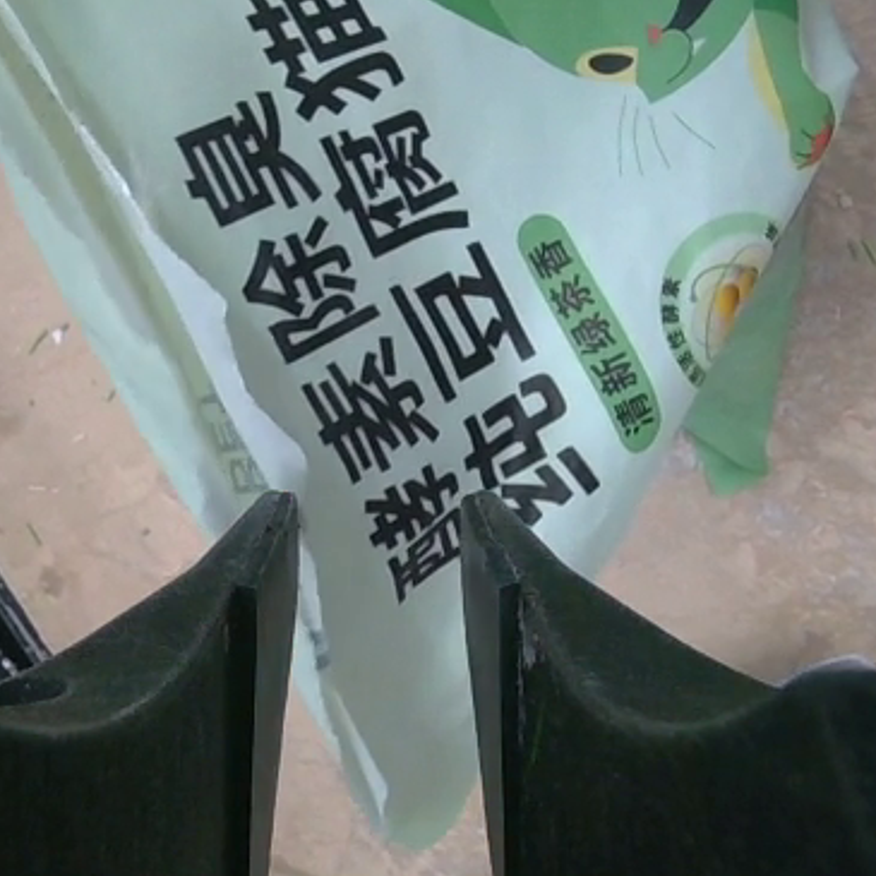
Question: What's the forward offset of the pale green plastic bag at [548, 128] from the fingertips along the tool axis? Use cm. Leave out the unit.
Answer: 9.2

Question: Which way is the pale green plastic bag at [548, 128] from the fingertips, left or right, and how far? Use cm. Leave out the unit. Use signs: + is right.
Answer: +3.6

